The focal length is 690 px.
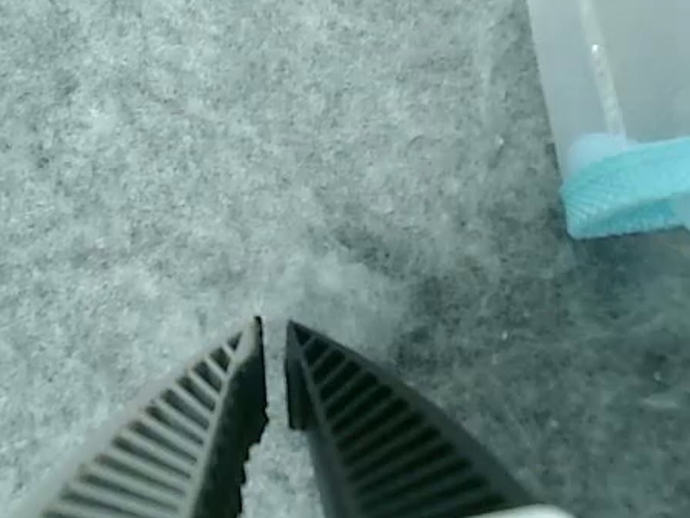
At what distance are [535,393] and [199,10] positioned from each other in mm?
118

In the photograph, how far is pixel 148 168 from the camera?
166mm

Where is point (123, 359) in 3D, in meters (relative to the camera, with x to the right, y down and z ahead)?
(-0.051, 0.023, 0.161)

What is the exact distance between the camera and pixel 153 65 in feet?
0.555

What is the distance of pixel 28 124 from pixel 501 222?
11.9cm

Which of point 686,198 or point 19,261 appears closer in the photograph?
point 686,198

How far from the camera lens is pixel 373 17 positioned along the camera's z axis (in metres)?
0.160

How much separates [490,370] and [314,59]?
0.081 meters

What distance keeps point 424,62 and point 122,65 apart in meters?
0.075

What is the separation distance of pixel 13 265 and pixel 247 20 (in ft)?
0.272

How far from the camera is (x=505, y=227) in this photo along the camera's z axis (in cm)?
14.8

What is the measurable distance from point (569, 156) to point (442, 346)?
4.7cm

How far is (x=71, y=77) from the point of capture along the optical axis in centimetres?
17.3

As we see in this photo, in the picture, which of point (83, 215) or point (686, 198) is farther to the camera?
point (83, 215)

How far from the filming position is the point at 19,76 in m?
0.176

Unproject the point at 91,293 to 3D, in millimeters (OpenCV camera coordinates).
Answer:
(-60, 8, 165)

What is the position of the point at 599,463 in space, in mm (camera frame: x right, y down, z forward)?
(49, 40, 138)

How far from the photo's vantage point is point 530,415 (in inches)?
5.59

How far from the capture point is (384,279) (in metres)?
0.152

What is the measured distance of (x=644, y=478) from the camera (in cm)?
13.6
